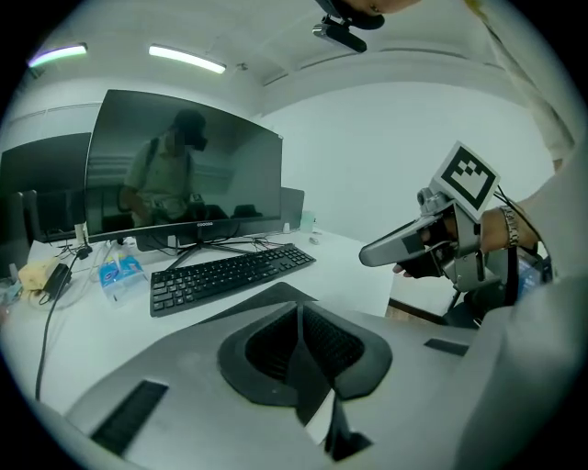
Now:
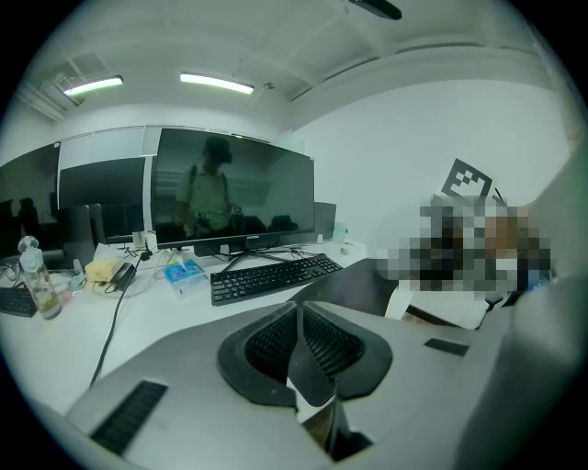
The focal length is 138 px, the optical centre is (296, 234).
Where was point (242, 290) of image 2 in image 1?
[189, 294]
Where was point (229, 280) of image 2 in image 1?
[173, 281]
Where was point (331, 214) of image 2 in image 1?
[299, 201]
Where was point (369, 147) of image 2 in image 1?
[341, 137]
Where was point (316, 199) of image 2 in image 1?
[283, 185]
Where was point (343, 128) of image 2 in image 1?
[315, 117]
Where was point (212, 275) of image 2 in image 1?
[153, 275]
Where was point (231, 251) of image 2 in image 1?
[180, 244]
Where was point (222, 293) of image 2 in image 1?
[164, 299]
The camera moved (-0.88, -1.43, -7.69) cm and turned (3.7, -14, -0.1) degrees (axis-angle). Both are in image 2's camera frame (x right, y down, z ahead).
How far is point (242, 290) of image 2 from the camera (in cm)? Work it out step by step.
Same point in image 1: (189, 294)
Lens distortion: too large to triangulate
Estimated depth ~ 32.3 cm
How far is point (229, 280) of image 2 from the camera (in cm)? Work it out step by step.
Same point in image 1: (173, 281)
Lens distortion: too large to triangulate
Estimated depth ~ 34.6 cm
